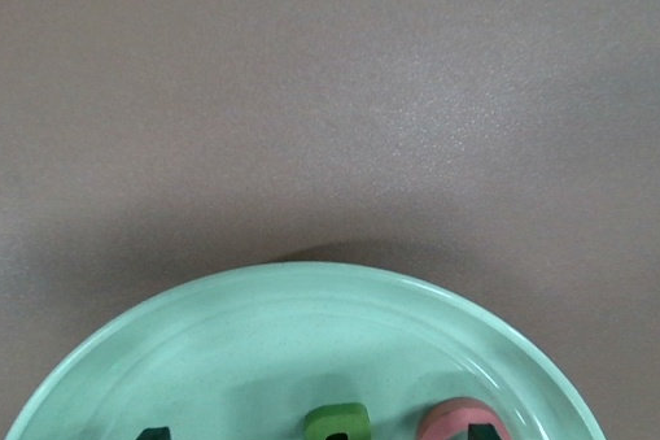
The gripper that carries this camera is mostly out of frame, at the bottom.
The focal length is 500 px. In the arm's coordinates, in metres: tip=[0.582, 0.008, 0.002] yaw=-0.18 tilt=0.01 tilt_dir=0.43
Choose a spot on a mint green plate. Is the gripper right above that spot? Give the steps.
Mint green plate: pixel (224, 360)
Going straight down, the gripper lands at: (319, 434)
Gap right in the image ≈ -0.031 m
Gap up in the image ≈ 0.024 m
Image right, in the arm's axes = (cos(yaw), sin(yaw)) = (cos(-0.18), sin(-0.18)) = (0.984, -0.179)
Image up, in the arm's axes = (-sin(yaw), cos(yaw)) = (0.179, 0.984)
Move = gap right · image right + gap up · image up = -0.031 · (0.984, -0.179) + 0.024 · (0.179, 0.984) = (-0.026, 0.029) m
New position = tip + move = (0.582, 0.008) + (-0.026, 0.029) = (0.556, 0.037) m
Distance to move = √((-0.026)² + 0.029²) = 0.039 m
Lined up (within 0.02 m)? 0.039 ≥ 0.02, so no
